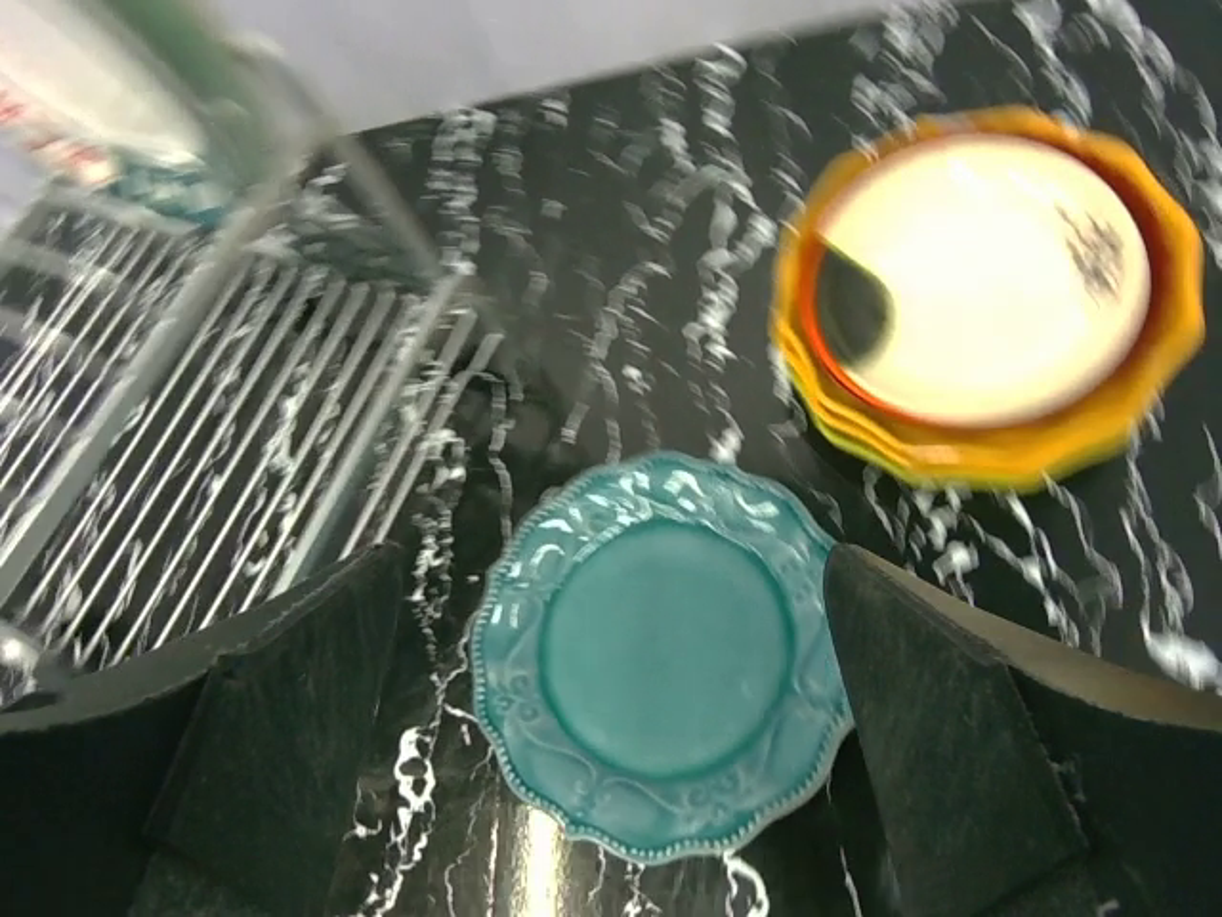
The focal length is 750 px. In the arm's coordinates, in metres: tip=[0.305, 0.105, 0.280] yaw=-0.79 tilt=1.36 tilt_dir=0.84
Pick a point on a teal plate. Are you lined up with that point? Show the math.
Teal plate: at (663, 705)
Where the gripper would land if it went straight down: (758, 734)
Error right in the picture: about -0.047 m
Error up in the picture: about 0.016 m
Picture right, in the arm's axes = (cos(yaw), sin(yaw)) = (cos(-0.79), sin(-0.79)) = (0.704, -0.710)
Picture up, in the arm's axes = (-sin(yaw), cos(yaw)) = (0.710, 0.704)
Move = error right * picture right + error up * picture up = -0.047 * (0.704, -0.710) + 0.016 * (0.710, 0.704) = (-0.022, 0.045) m
Goal = tip + move = (0.305, 0.105) + (-0.022, 0.045) = (0.283, 0.150) m
Length of the move = sqrt((-0.022)^2 + 0.045^2) = 0.050 m
Lined up (within 0.02 m)? 0.050 >= 0.02, so no
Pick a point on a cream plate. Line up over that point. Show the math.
Cream plate: at (1007, 253)
Where the gripper would land if it went straight down: (758, 734)
Error right in the picture: about 0.151 m
Error up in the picture: about 0.215 m
Picture right, in the arm's axes = (cos(yaw), sin(yaw)) = (cos(-0.79), sin(-0.79)) = (0.704, -0.710)
Picture up, in the arm's axes = (-sin(yaw), cos(yaw)) = (0.710, 0.704)
Move = error right * picture right + error up * picture up = 0.151 * (0.704, -0.710) + 0.215 * (0.710, 0.704) = (0.259, 0.044) m
Goal = tip + move = (0.305, 0.105) + (0.259, 0.044) = (0.564, 0.149) m
Length of the move = sqrt(0.259^2 + 0.044^2) = 0.263 m
Already lined up (within 0.02 m)? 0.263 >= 0.02, so no
